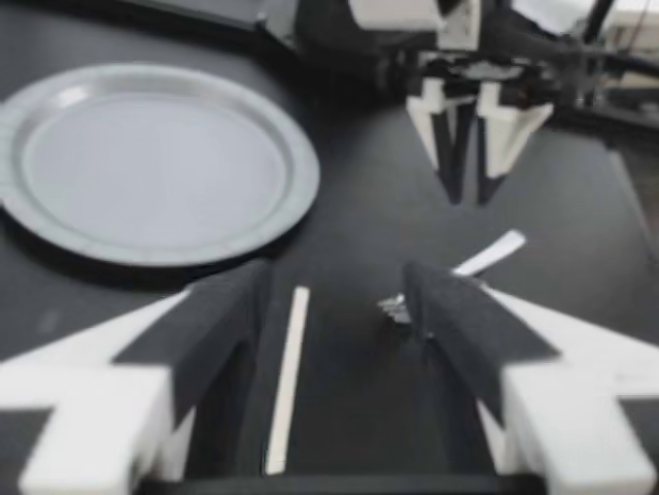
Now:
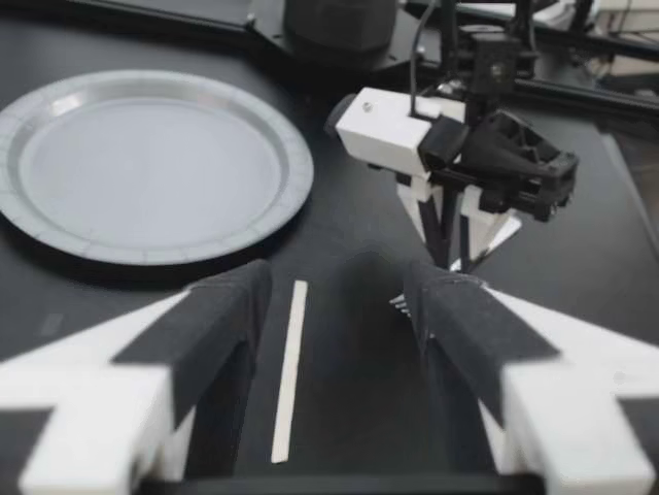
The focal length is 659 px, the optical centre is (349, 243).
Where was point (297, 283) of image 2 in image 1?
[298, 288]
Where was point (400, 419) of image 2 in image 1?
[396, 434]
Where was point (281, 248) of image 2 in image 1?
[284, 253]
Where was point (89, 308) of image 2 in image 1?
[88, 307]
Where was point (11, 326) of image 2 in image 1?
[9, 322]
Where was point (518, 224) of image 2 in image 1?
[521, 240]
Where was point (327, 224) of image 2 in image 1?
[331, 231]
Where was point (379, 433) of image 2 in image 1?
[375, 448]
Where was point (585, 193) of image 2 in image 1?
[589, 211]
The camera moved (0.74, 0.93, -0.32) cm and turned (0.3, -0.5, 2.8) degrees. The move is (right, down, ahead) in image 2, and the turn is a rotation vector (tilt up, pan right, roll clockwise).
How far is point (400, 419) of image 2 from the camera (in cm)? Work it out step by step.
Same point in image 1: (396, 434)
Lens distortion: small
Without the rotation = (396, 434) rotated by (-0.3, 0.5, -2.8) degrees = (411, 435)
Disparity in y = 435 − 419 = 16 px
Pixels from centre = 435 − 243 = 192 px
Depth = (focal length × move down − pixels from centre × move ahead) ÷ disparity = (659 × 0.93 − 192 × (-0.32)) ÷ 16 = (612.87 − (-61.44)) ÷ 16 = 674.31 ÷ 16 = 42.1 cm
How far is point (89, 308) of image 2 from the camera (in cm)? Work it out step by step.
Same point in image 1: (88, 307)
Lens distortion: small
Without the rotation = (88, 307) rotated by (-0.3, 0.5, -2.8) degrees = (98, 323)
Disparity in y = 323 − 308 = 15 px
Pixels from centre = 323 − 243 = 80 px
Depth = (focal length × move down − pixels from centre × move ahead) ÷ disparity = (659 × 0.93 − 80 × (-0.32)) ÷ 15 = (612.87 − (-25.6)) ÷ 15 = 638.47 ÷ 15 = 42.6 cm
